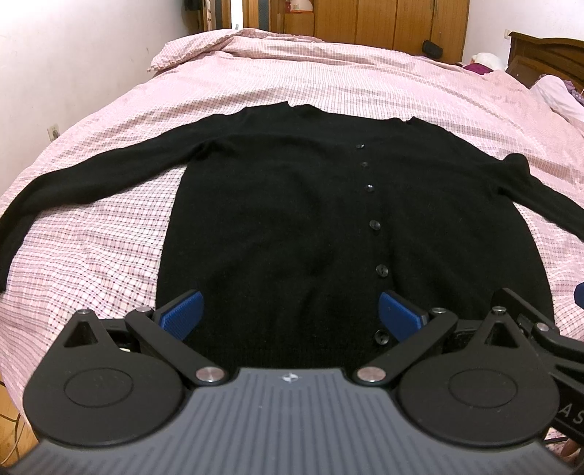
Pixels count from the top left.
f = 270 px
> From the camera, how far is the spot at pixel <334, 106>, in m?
0.503 m
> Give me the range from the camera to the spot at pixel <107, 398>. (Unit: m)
0.043 m
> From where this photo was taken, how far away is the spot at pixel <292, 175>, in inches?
12.1 in
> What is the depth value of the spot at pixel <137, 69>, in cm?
179.4 cm
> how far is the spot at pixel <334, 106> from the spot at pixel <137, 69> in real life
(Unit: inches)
88.5 in
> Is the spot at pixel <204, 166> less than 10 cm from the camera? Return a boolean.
False
